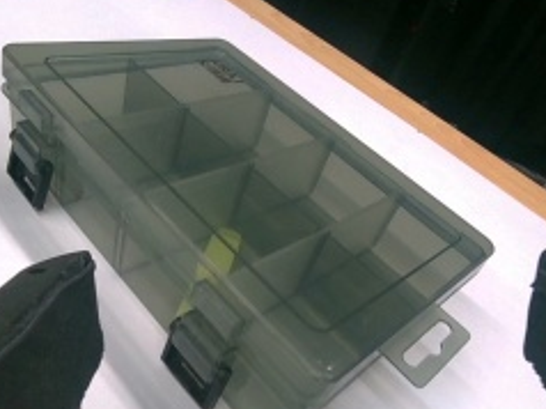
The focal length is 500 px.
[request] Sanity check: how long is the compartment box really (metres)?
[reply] 0.213 meters
